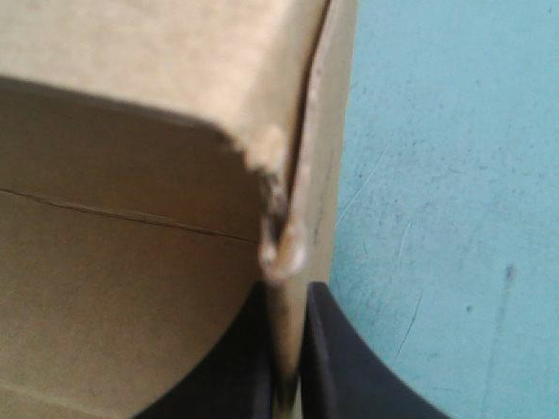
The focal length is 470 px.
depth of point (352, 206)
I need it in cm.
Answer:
33.7
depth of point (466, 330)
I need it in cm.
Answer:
31.3
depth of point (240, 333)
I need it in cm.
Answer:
9.3
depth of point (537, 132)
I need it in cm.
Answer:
34.1
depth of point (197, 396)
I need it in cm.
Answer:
7.2
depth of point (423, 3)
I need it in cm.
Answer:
37.4
